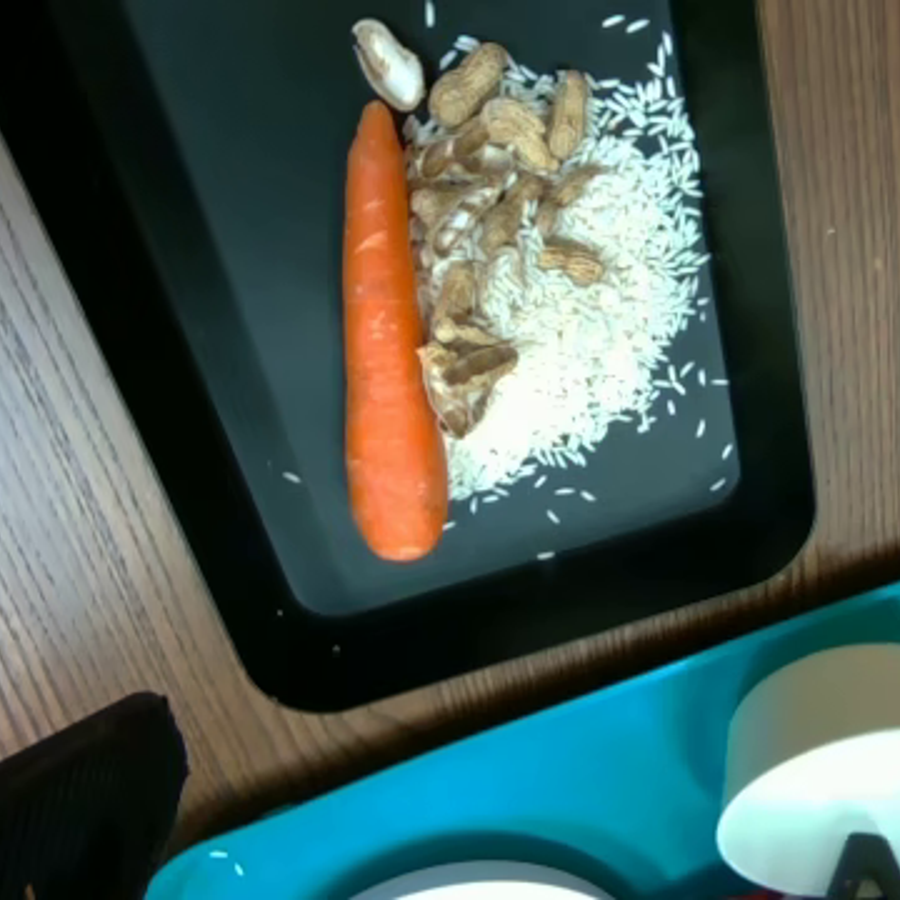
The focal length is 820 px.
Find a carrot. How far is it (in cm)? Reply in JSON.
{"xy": [393, 433], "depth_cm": 24.3}
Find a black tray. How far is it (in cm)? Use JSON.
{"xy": [176, 103], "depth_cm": 22.6}
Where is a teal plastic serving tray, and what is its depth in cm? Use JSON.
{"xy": [581, 791], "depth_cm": 33.8}
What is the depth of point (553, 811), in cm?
33.8
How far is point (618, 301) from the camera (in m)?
0.262
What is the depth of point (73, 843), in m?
0.076
